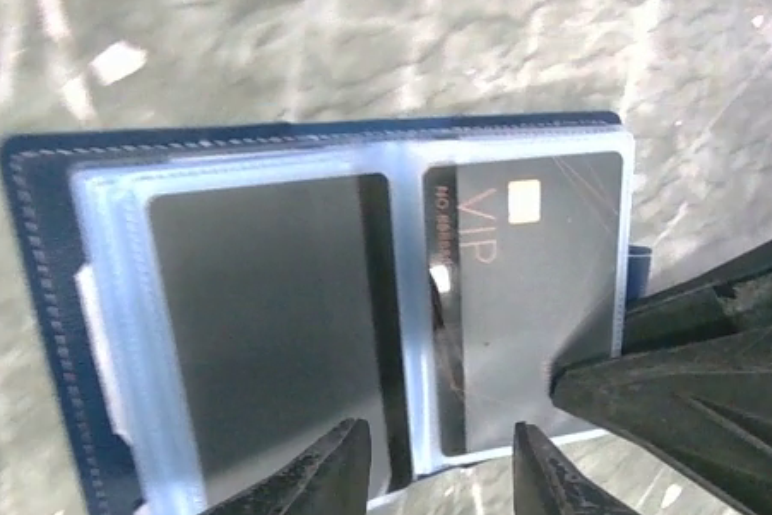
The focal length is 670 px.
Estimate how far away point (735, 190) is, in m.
0.247
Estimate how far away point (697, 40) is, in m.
0.216
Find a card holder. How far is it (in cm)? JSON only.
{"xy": [247, 288], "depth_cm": 14.7}
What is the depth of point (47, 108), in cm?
13.1
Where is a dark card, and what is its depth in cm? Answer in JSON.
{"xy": [524, 236], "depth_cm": 17.8}
